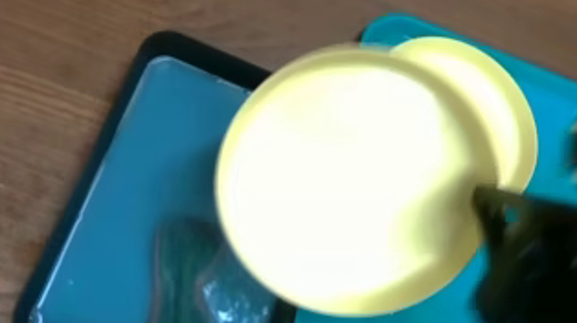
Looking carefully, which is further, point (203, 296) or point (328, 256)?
point (203, 296)

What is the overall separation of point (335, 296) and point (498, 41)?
381 millimetres

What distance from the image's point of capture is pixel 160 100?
0.512 meters

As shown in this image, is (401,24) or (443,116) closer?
(443,116)

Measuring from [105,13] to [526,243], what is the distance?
0.403 m

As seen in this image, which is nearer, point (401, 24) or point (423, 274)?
point (423, 274)

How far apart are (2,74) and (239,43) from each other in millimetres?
204

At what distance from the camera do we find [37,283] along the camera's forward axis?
44.4cm

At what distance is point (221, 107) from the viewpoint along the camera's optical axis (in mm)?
525

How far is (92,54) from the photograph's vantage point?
0.516 m

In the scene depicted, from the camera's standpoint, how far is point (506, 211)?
0.357 m

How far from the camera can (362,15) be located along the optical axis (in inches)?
23.82

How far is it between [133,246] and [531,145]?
38.7cm

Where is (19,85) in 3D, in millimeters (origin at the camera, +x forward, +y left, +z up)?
(490, 220, 63)

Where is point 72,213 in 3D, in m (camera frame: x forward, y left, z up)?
(0.466, 0.166, -0.040)

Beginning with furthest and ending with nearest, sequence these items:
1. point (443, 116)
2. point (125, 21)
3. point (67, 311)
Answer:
point (125, 21) > point (67, 311) > point (443, 116)

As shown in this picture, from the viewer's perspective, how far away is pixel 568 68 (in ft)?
2.158

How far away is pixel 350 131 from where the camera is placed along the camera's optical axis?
0.390 meters

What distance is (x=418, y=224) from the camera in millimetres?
406

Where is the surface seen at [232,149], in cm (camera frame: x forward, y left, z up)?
(38.0, 3.5, 0.8)

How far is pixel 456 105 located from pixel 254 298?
0.223 metres

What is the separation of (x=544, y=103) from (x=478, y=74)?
88 millimetres

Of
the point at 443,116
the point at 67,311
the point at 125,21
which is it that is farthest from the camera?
the point at 125,21
